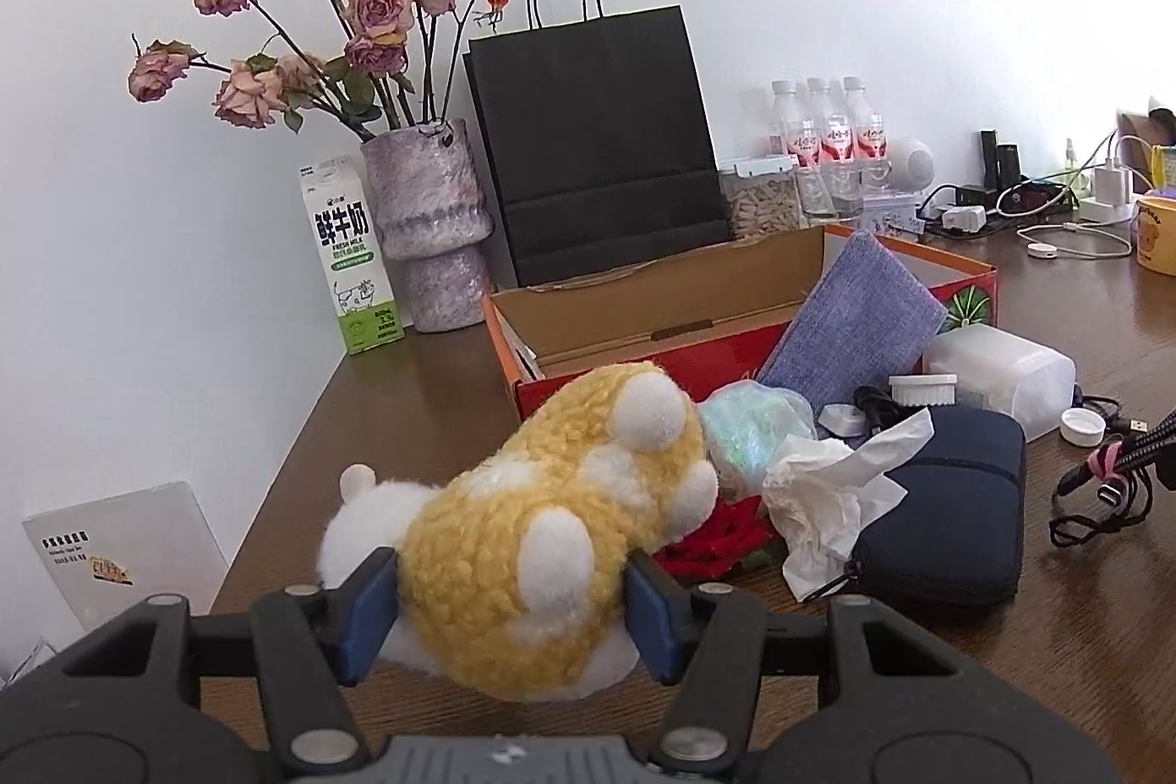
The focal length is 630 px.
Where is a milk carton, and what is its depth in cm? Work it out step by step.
Pixel: (336, 200)
Endpoints: (321, 262), (379, 246)
Size in pixels = √((379 - 321)² + (262 - 246)²) = 60 px
True size ≈ 7.0 cm
Distance = focal length · true size / size in pixels = 630 · 7.0 / 60 = 73.5 cm
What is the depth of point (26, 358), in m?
0.812
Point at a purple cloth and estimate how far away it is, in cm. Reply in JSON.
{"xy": [866, 323], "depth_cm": 30.1}
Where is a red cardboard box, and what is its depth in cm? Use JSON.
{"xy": [711, 311], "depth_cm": 53.9}
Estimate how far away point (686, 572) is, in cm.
23.1
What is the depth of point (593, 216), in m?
0.691
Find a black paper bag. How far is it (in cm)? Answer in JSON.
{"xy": [593, 128], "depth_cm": 65.9}
